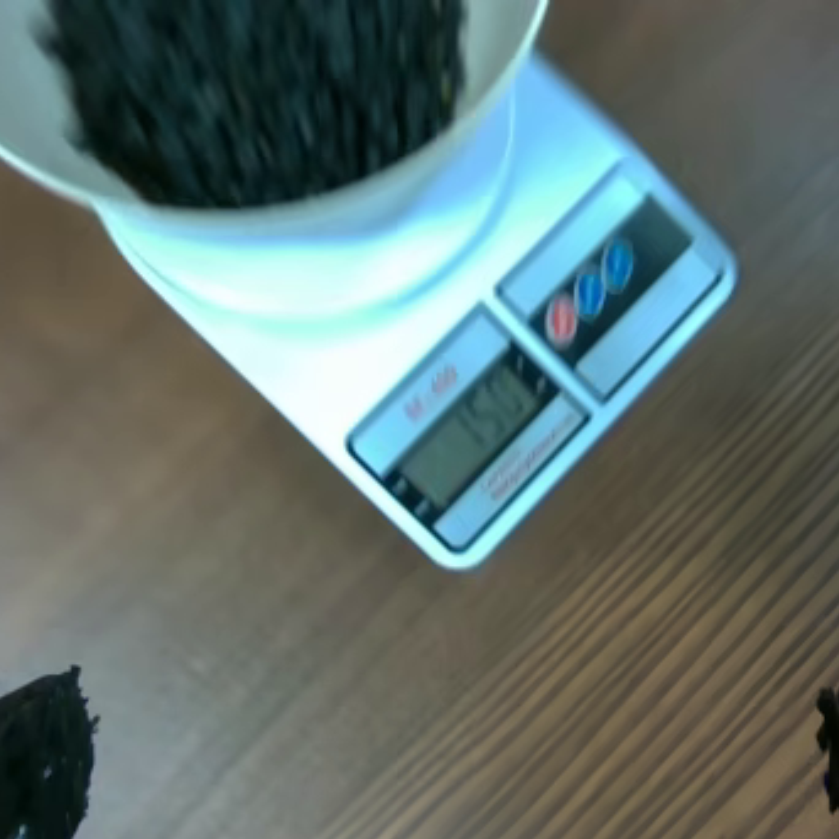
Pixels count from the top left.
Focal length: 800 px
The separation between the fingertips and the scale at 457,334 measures 18.9 centimeters.
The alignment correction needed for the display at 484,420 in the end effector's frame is 0.2 centimeters right and 4.1 centimeters down.
